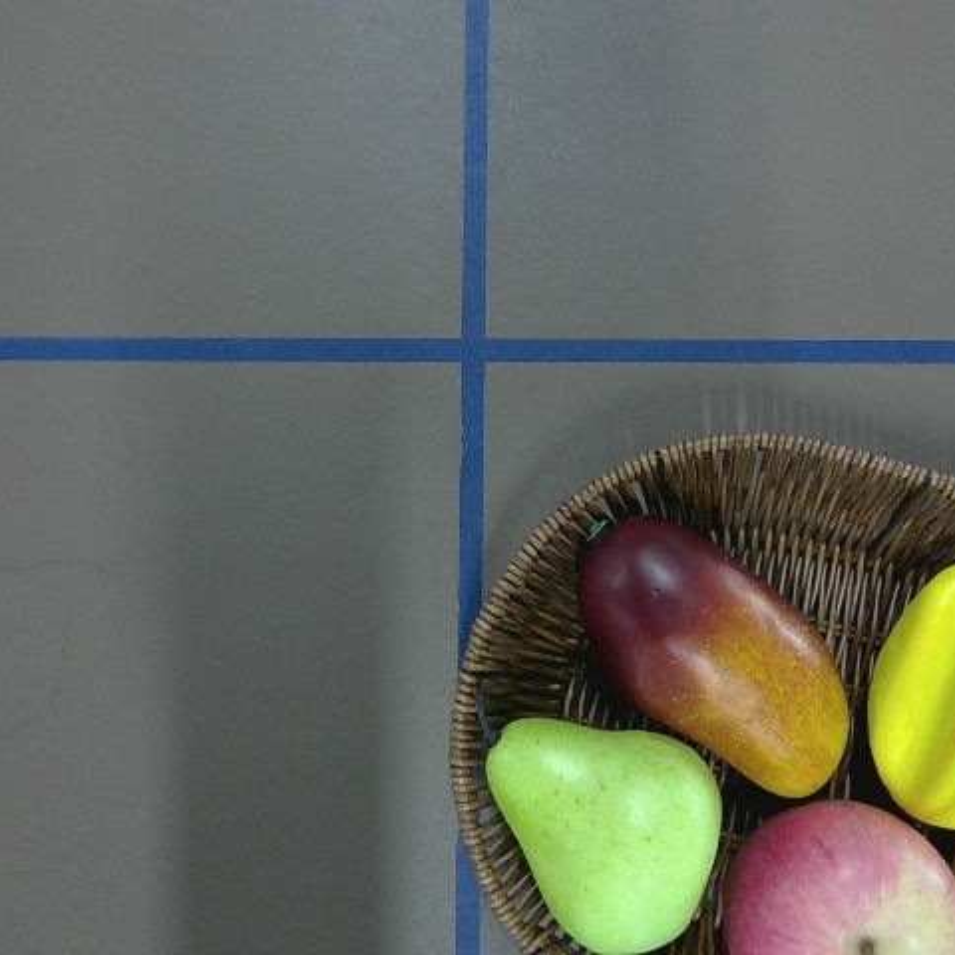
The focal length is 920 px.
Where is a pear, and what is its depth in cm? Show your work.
Pixel: (611, 810)
Opposite edges: (509, 827), (714, 854)
Span in pixels = √((714 - 509)² + (854 - 827)²) = 207 px
True span ≈ 7.1 cm
Distance from the camera = focal length · true span / span in pixels = 920 · 7.1 / 207 = 31.6 cm
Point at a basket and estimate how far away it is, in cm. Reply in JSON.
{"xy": [846, 528], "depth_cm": 37.1}
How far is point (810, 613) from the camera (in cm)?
37.6
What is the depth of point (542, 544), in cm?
34.9
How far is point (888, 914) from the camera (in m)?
0.301
